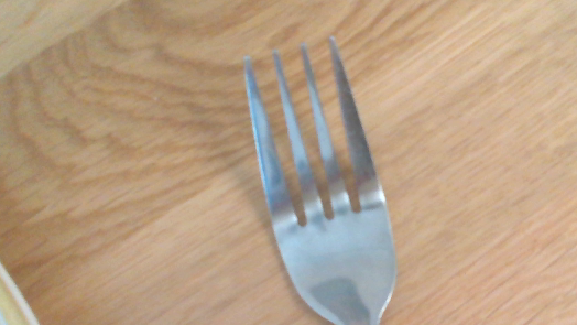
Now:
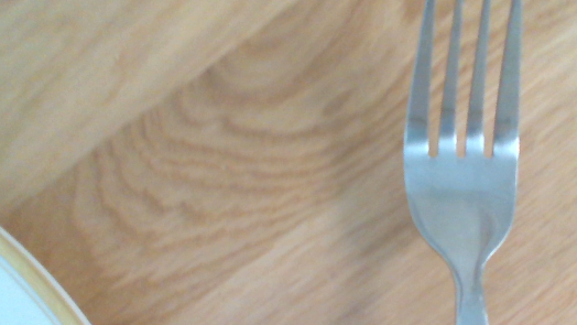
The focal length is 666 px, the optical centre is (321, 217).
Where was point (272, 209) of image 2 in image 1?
[210, 145]
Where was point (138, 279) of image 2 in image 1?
[57, 216]
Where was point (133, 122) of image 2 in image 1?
[55, 46]
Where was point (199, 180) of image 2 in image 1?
[129, 110]
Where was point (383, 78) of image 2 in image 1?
[330, 12]
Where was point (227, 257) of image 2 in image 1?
[159, 194]
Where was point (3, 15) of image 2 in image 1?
out of view
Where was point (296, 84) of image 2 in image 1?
[237, 13]
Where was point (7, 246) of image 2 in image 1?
out of view
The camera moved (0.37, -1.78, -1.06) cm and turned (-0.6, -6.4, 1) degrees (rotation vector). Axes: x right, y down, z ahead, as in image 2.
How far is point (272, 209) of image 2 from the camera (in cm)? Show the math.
Same point in image 1: (210, 145)
Lens distortion: small
Without the rotation = (210, 145) rotated by (0.6, 6.4, -1) degrees = (284, 140)
Parallax in y = 140 - 209 = -69 px
Pixels from centre = 140 - 217 = -77 px
Depth = (focal length * move down - pixels from centre * move ahead) / parallax = (666 * (-1.78) - (-77) * (-1.06)) / (-69) = (-1185.48 - 81.62) / (-69) = -1267.1 / (-69) = 18.4 cm
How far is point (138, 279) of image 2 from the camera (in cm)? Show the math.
Same point in image 1: (57, 216)
Lens distortion: small
Without the rotation = (57, 216) rotated by (0.6, 6.4, -1) degrees = (140, 213)
Parallax in y = 213 - 279 = -66 px
Pixels from centre = 213 - 217 = -4 px
Depth = (focal length * move down - pixels from centre * move ahead) / parallax = (666 * (-1.78) - (-4) * (-1.06)) / (-66) = (-1185.48 - 4.24) / (-66) = -1189.72 / (-66) = 18.0 cm
